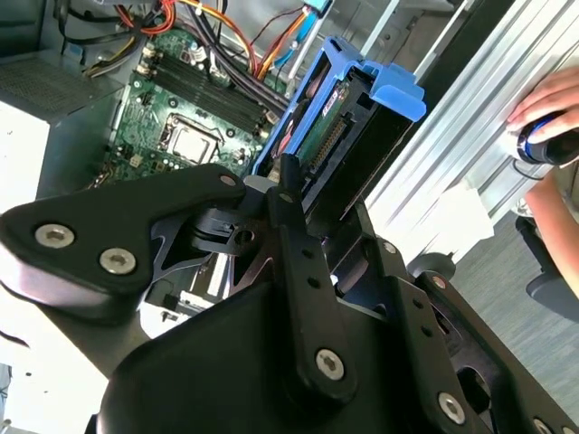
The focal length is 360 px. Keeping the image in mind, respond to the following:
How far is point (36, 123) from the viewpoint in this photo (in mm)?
289

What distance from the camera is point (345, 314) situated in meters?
0.089

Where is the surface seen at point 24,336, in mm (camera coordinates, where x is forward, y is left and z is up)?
(67, 50, -23)

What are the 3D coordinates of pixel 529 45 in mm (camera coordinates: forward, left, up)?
(398, -271, 190)

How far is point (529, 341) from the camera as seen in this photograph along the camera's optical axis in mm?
1876

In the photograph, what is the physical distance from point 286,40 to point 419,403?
0.333 m

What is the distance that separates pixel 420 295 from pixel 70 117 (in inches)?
13.38

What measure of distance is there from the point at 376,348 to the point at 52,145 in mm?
334

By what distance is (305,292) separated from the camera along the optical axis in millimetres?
79

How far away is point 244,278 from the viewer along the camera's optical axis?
0.108 metres

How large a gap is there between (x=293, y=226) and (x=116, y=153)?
419 mm

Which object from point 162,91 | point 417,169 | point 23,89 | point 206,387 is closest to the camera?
point 206,387

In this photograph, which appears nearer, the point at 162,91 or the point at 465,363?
the point at 465,363

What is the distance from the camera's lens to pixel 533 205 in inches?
27.33

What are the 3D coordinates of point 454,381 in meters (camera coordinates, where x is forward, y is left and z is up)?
(0.076, -0.035, -0.035)

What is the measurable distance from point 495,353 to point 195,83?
1.288ft

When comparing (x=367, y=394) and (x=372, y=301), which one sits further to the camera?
(x=372, y=301)

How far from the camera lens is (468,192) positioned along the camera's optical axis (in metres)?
0.478

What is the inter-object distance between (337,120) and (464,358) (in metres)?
0.088

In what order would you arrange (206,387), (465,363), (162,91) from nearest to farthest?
1. (206,387)
2. (465,363)
3. (162,91)

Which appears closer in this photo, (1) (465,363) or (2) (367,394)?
(2) (367,394)

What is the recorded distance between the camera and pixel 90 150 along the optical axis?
406 millimetres

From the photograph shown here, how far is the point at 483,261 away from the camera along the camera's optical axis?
161.7 cm
